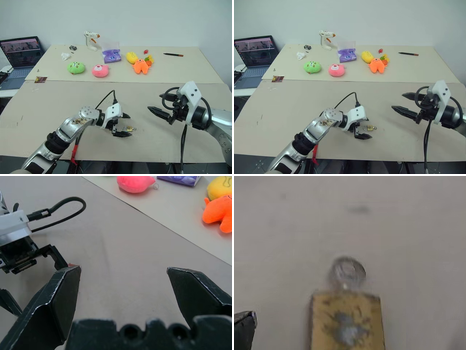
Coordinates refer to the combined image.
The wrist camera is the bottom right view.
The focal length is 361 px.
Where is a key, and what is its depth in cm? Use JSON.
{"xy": [348, 271], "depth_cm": 13.9}
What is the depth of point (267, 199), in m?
0.155
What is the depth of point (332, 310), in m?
0.121
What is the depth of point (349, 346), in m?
0.114
